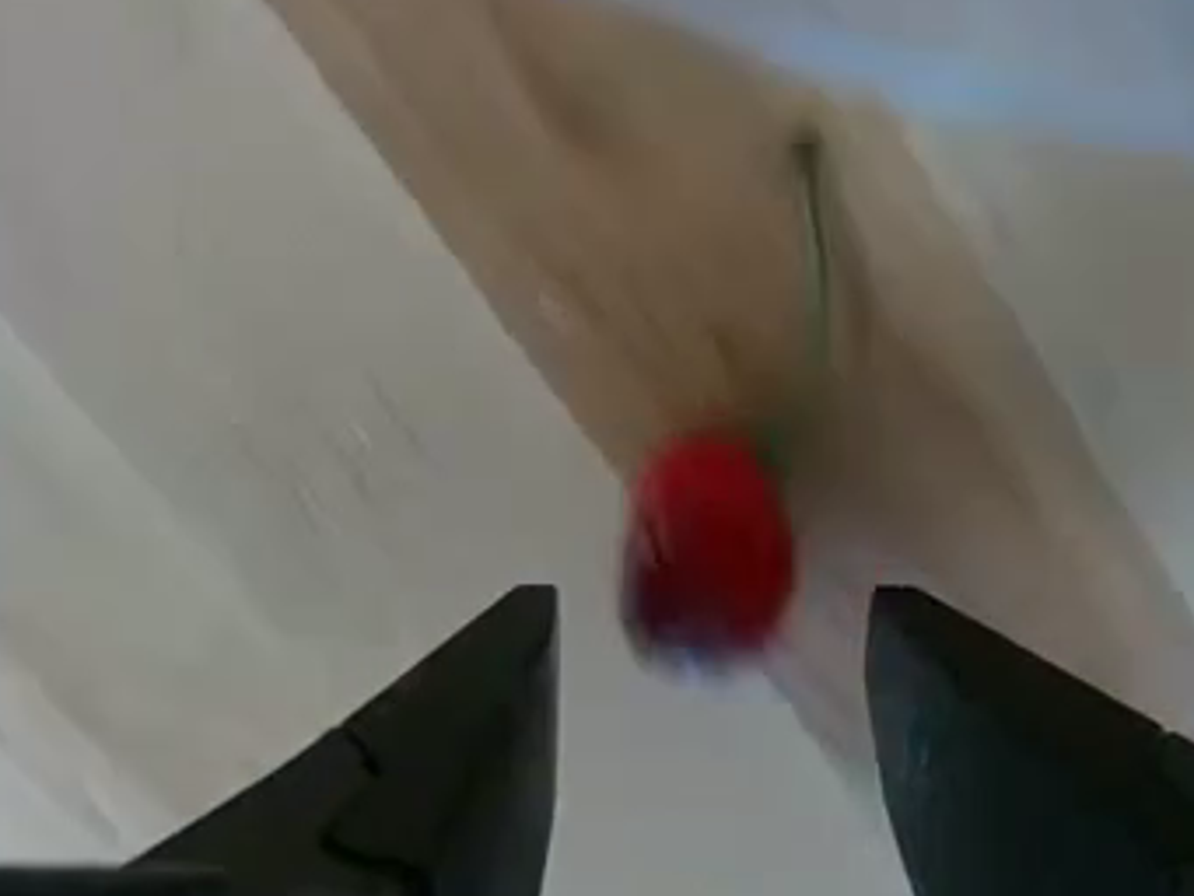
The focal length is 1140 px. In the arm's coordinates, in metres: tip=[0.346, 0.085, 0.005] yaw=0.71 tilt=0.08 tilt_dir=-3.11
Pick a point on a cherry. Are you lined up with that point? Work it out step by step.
Cherry: at (709, 540)
Spot straight below the gripper: (735, 616)
Error right in the picture ≈ -0.003 m
Error up in the picture ≈ 0.008 m
Picture right, in the arm's axes = (cos(yaw), sin(yaw)) = (cos(0.71), sin(0.71)) = (0.758, 0.652)
Picture up, in the arm's axes = (-sin(yaw), cos(yaw)) = (-0.652, 0.758)
Move = error right · picture right + error up · picture up = -0.003 · (0.758, 0.652) + 0.008 · (-0.652, 0.758) = (-0.007, 0.004) m
Goal = tip + move = (0.346, 0.085) + (-0.007, 0.004) = (0.339, 0.089) m
Length of the move = √((-0.007)² + 0.004²) = 0.008 m
Lined up (within 0.02 m)? 0.008 < 0.02, so yes
